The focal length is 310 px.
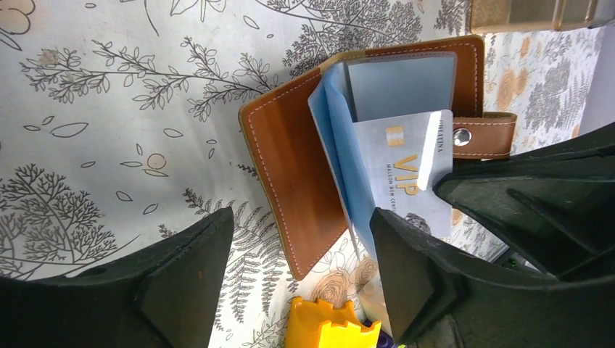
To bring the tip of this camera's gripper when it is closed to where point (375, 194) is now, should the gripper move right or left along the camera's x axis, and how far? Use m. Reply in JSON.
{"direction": "right", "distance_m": 0.040}

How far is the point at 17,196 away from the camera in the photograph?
0.355ft

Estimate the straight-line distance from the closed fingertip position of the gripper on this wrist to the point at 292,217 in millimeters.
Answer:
8

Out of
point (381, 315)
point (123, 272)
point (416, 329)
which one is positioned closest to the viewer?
point (123, 272)

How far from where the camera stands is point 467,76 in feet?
0.492

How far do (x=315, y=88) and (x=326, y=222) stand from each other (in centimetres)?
7.4

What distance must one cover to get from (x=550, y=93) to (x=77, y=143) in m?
0.544

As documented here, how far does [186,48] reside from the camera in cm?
13.0

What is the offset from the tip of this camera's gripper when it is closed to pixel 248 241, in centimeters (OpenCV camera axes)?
(-3.2, 1.7, 2.5)

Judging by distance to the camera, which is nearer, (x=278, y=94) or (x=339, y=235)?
(x=278, y=94)

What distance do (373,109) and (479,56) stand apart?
55mm

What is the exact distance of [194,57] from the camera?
13.3 centimetres

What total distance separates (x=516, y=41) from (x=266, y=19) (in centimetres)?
30.5

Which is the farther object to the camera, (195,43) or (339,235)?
(339,235)

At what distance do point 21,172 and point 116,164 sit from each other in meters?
0.029

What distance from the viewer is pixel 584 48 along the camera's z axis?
0.484m

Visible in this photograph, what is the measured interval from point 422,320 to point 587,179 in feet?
0.370

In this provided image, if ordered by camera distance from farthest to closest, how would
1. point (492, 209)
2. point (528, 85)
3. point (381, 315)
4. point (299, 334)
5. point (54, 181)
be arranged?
1. point (528, 85)
2. point (381, 315)
3. point (299, 334)
4. point (492, 209)
5. point (54, 181)

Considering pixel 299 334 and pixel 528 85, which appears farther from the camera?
pixel 528 85

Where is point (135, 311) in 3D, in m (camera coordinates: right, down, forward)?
(-0.036, 0.028, 0.065)

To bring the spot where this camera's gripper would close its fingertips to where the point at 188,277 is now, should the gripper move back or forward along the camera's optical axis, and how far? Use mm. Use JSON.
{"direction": "back", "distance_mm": 57}

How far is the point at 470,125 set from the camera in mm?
153

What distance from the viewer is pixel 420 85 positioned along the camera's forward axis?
0.473 feet

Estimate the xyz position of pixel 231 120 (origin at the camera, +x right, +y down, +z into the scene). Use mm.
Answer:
(-37, -27, 151)

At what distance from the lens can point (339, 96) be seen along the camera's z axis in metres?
0.136

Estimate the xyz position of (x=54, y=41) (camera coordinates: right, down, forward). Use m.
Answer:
(-0.086, -0.046, 0.104)

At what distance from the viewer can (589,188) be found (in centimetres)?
14.4
